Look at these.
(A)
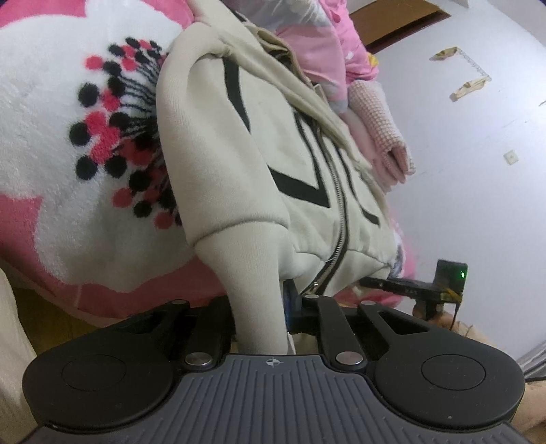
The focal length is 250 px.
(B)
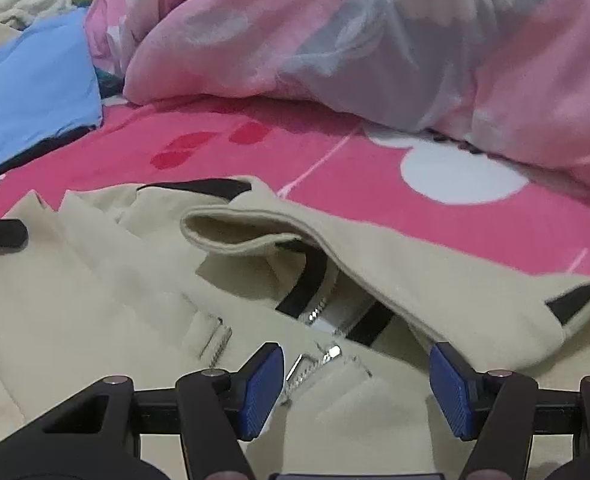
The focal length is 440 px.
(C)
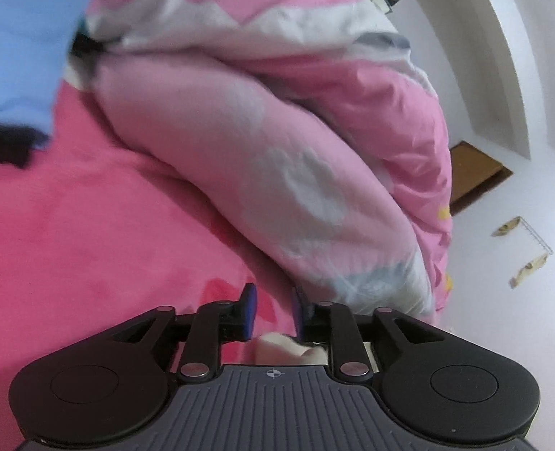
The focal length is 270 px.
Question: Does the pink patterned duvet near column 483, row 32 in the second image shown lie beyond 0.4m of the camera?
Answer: no

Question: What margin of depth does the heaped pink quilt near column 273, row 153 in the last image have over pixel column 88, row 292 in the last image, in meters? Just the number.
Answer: 0.105

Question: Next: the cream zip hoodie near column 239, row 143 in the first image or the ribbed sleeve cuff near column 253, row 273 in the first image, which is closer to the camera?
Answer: ribbed sleeve cuff

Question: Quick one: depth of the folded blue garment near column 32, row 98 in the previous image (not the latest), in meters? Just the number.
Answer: 0.545

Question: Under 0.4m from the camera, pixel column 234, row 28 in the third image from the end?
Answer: yes

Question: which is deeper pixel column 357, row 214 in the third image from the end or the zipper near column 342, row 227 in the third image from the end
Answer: pixel column 357, row 214 in the third image from the end

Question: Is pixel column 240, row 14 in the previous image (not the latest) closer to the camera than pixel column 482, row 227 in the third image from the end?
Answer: yes

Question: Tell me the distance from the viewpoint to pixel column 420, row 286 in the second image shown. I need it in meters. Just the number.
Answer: 0.192

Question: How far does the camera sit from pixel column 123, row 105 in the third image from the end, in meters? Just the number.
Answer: 0.090

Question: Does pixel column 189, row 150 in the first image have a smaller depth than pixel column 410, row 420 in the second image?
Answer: yes

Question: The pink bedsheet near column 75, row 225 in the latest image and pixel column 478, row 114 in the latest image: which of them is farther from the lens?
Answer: pixel column 478, row 114 in the latest image

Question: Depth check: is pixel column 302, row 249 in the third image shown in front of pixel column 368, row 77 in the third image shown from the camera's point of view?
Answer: no

